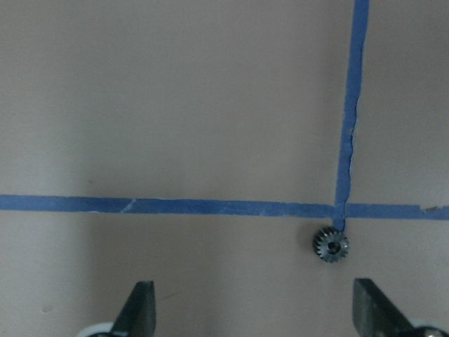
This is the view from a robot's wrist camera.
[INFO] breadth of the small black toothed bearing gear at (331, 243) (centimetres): 2.5
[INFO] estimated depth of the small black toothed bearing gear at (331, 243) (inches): 8.6
